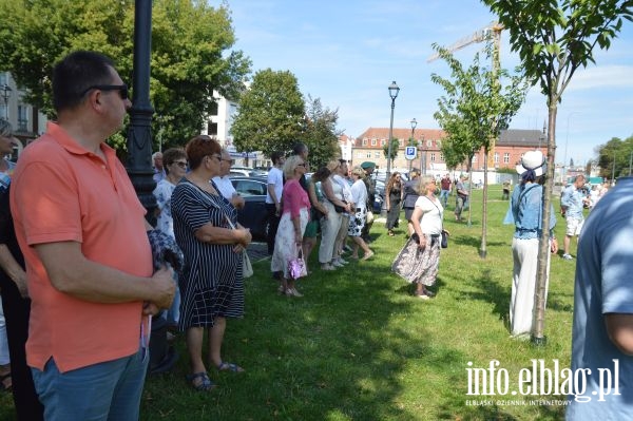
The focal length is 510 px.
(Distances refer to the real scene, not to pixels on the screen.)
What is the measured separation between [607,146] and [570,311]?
31.3 metres

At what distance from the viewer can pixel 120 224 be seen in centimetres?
187

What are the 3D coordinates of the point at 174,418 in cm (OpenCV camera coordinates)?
(-102, 149, 366)

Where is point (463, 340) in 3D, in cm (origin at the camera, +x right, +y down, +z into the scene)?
(167, 147, 577)

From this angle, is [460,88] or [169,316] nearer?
[169,316]

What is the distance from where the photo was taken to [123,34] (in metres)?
27.6

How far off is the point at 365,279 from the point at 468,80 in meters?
6.70

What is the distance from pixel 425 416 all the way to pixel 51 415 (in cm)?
292

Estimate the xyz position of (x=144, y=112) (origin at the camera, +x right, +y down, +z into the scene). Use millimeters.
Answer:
(-1341, -763, 3959)

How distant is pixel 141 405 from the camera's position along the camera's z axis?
3832mm

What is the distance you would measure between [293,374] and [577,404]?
3.12m

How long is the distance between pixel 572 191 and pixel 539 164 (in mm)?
8072

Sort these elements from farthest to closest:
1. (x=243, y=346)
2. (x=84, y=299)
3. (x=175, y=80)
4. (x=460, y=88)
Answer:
(x=175, y=80) > (x=460, y=88) > (x=243, y=346) > (x=84, y=299)

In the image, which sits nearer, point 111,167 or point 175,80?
point 111,167

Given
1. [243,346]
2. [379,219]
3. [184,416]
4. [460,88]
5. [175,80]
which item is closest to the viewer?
[184,416]

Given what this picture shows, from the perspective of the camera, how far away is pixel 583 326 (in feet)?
5.86

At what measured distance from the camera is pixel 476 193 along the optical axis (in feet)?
180

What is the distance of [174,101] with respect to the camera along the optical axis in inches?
1187

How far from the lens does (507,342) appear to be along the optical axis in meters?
5.67

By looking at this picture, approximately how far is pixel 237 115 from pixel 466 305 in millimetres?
52722

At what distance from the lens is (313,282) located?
8250 millimetres

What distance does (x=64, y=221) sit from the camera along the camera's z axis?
1663mm

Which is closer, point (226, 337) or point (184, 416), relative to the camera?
point (184, 416)
